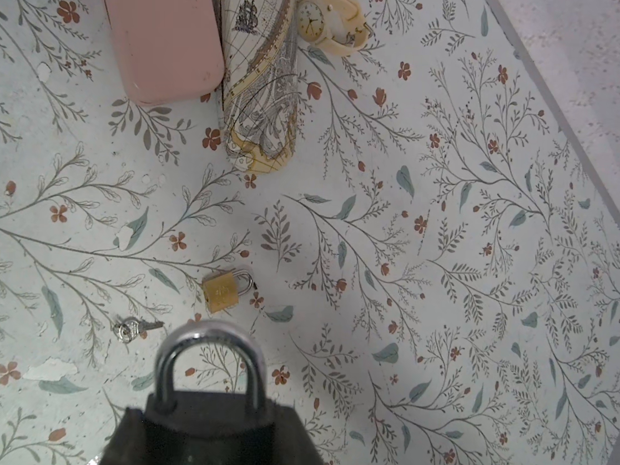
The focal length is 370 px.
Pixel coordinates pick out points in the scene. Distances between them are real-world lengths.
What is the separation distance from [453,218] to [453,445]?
234 millimetres

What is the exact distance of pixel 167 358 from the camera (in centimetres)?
8.4

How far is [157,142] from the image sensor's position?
255 millimetres

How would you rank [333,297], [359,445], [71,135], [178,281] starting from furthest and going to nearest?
[359,445]
[333,297]
[178,281]
[71,135]

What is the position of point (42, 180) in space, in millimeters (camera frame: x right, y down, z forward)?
(-176, -32, 211)

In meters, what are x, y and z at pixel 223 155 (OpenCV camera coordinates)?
(-0.070, -0.057, 0.287)

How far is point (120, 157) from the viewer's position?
9.45 inches

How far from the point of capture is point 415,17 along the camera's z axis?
397 millimetres

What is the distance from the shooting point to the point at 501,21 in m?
0.486

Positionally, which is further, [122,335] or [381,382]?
[381,382]

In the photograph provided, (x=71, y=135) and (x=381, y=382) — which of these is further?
(x=381, y=382)

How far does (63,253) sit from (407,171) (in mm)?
322

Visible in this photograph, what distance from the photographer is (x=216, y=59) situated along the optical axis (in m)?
0.245

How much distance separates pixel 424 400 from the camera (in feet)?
1.443

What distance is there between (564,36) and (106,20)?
0.519 m

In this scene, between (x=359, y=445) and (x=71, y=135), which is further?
(x=359, y=445)

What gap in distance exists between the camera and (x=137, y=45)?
8.49 inches

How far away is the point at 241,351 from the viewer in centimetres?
8.6

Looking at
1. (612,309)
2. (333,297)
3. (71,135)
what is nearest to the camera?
(71,135)

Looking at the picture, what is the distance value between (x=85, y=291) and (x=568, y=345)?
0.600 metres

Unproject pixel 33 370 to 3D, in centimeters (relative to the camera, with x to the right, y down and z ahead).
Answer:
(-18.4, 8.9, 21.6)

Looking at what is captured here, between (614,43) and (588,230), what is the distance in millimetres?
215

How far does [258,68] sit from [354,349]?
25.5 centimetres
